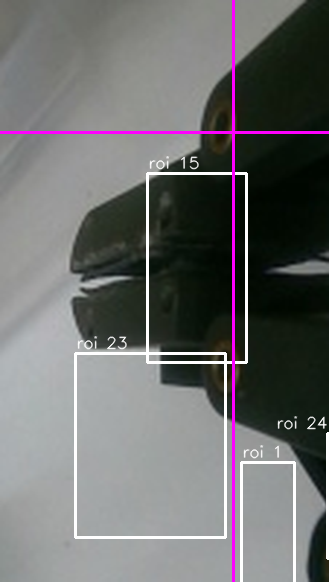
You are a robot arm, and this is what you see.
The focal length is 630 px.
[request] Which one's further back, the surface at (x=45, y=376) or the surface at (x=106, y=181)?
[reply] surface at (x=45, y=376)
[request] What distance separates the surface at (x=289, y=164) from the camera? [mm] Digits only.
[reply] 73
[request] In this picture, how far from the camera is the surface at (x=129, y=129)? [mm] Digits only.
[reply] 166
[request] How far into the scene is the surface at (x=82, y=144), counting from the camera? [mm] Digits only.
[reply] 172
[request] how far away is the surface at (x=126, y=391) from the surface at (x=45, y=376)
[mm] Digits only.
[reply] 28
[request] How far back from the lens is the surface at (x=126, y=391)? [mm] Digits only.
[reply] 189
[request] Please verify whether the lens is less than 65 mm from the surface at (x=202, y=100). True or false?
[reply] false
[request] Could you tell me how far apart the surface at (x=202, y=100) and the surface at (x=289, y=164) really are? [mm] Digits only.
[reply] 92
